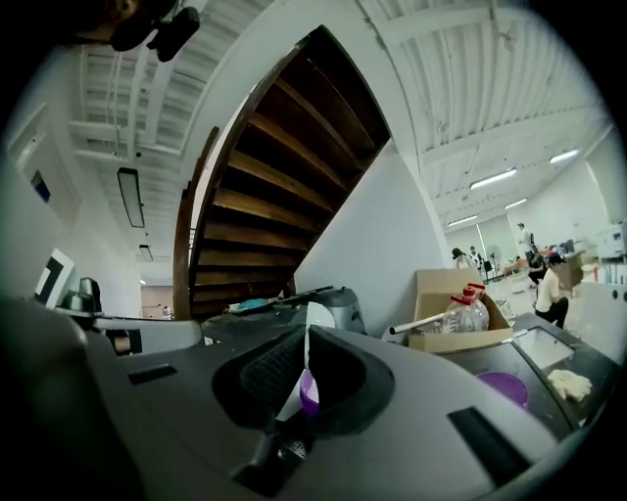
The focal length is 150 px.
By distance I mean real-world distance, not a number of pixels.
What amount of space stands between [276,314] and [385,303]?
1.152 metres

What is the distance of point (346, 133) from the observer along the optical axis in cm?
107.4

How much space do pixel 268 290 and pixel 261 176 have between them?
1.477 m

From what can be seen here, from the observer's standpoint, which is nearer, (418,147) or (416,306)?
(416,306)

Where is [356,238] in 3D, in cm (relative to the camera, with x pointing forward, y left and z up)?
(150.1, -47.8, 16.2)

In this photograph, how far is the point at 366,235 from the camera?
1438 mm

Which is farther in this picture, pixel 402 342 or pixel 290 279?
pixel 290 279

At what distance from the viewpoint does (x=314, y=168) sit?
1100 mm

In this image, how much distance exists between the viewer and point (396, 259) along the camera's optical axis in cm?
127.4

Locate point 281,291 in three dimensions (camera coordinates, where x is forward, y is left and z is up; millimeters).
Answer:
(2102, 417, -546)

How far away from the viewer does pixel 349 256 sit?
5.047 ft

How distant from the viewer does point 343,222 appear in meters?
1.581

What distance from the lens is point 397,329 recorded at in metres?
0.566

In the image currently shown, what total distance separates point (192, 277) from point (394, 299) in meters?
1.849

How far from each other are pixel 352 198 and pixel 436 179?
211.7 cm

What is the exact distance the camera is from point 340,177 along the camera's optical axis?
1414 mm

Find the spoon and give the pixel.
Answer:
(306, 345)

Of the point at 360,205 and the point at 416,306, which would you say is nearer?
the point at 416,306
